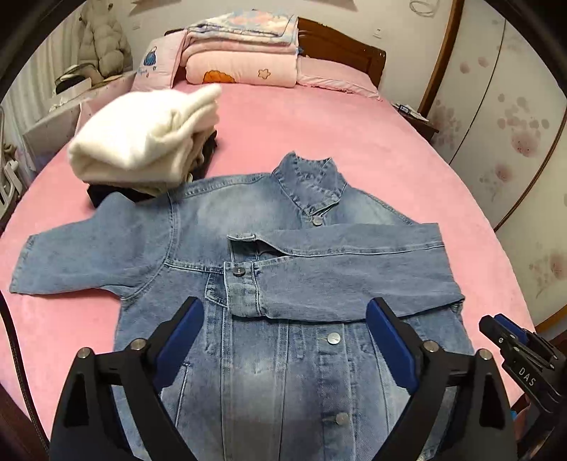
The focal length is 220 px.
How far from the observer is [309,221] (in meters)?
0.387

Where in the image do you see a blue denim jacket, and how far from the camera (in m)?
[269,284], 0.279 m

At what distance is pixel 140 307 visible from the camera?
230 mm

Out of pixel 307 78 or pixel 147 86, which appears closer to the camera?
pixel 147 86

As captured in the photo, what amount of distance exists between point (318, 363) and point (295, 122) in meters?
0.717

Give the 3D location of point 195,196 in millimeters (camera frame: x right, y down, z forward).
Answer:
(-161, -79, 371)

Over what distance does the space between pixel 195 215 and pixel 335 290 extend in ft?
0.853

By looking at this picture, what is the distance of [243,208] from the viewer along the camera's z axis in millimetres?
382

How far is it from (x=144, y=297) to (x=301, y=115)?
2.594 feet

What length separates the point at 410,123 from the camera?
1.325 metres

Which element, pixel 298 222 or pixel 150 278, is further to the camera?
pixel 298 222

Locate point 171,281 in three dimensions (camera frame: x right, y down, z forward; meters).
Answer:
(-0.150, 0.056, 0.263)

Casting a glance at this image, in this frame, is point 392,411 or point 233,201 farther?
point 233,201

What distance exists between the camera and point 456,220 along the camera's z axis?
0.491 meters

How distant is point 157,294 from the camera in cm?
24.5

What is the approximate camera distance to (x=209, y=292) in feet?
0.882

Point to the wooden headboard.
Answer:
[340,46]

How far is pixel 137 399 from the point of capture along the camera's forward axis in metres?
0.040

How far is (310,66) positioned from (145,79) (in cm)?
106.8

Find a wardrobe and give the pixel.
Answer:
(514, 124)

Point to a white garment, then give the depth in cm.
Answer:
[142,142], 26.1 cm

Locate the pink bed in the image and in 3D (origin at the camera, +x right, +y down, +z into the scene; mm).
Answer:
[319,124], at (131, -417, 705)
